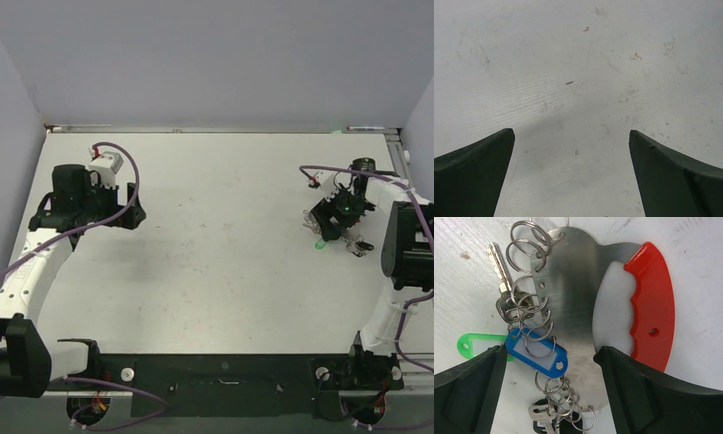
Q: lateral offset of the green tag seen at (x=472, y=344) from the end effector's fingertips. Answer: Something like 6.3 cm left.
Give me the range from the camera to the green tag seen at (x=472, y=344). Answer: I'd estimate 15.4 cm.
